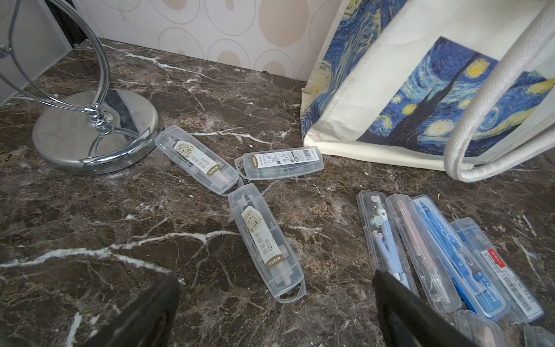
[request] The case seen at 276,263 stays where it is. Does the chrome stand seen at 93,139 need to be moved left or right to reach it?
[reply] Right
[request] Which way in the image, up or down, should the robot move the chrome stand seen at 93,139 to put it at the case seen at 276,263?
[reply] Down
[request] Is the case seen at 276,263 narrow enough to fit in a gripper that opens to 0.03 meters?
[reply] Nope
